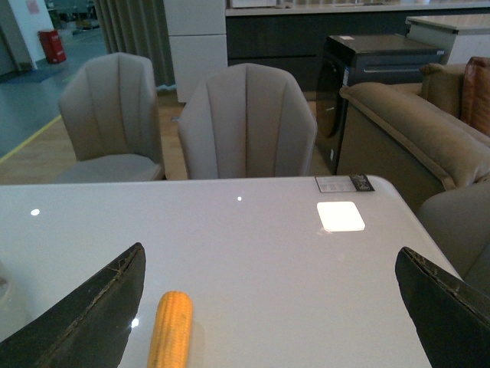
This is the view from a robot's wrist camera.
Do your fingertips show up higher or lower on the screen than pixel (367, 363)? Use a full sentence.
The fingertips are higher in the photo.

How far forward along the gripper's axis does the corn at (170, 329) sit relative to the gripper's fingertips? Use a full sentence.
Depth-wise, along the approach, the corn at (170, 329) lies in front of the fingers by 7 inches.

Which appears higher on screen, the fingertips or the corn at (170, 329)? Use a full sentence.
The fingertips are higher in the picture.

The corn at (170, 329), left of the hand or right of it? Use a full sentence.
The corn at (170, 329) is positioned to the gripper's left.

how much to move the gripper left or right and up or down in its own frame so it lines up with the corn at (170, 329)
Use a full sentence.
To line the gripper up with the corn at (170, 329) in its own frame, it should move 4 inches left and 11 inches down.

